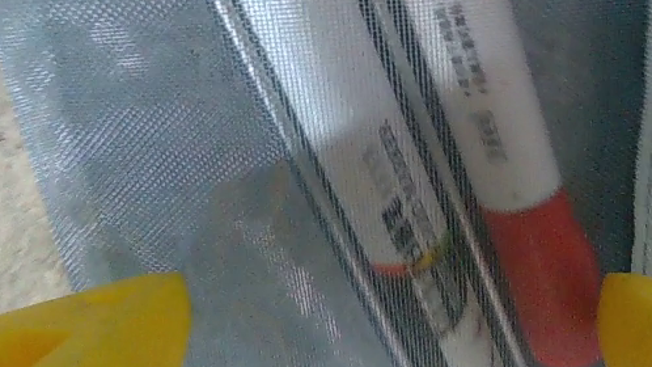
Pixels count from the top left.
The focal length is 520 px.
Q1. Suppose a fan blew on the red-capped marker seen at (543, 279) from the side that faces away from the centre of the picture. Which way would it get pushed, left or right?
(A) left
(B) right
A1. (A) left

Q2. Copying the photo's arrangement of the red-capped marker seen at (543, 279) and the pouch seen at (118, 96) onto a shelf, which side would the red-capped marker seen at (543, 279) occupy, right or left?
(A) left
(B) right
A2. (B) right

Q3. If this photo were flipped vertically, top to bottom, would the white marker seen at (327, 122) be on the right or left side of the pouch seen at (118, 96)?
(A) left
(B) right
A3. (B) right

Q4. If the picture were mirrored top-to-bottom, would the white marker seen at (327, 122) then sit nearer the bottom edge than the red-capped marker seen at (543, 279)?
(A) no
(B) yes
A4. (B) yes

